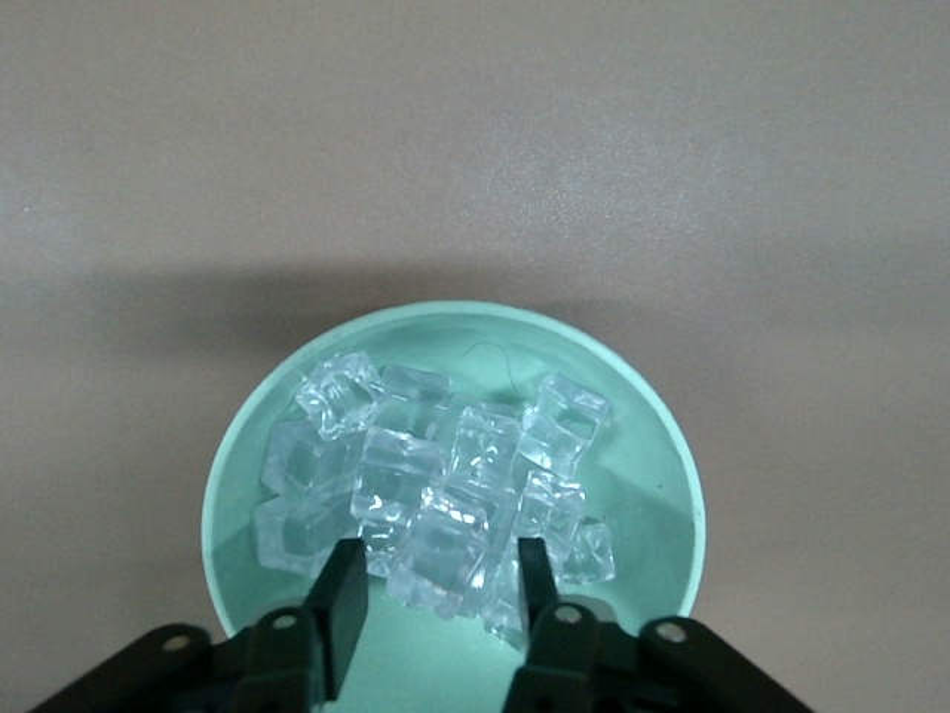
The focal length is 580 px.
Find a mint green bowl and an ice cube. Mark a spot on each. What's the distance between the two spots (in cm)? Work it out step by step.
Mint green bowl: at (417, 661), depth ≈ 18.8 cm
Ice cube: at (401, 464), depth ≈ 17.9 cm
Difference in the image plane ≈ 6.7 cm
Depth difference = 18.8 − 17.9 = 0.9 cm
Total distance = √(difference in the image plane² + depth difference²) = √(6.7² + 0.9²) = 6.8 cm
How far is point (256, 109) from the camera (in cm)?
18.0
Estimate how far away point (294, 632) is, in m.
0.11
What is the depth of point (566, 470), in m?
0.18
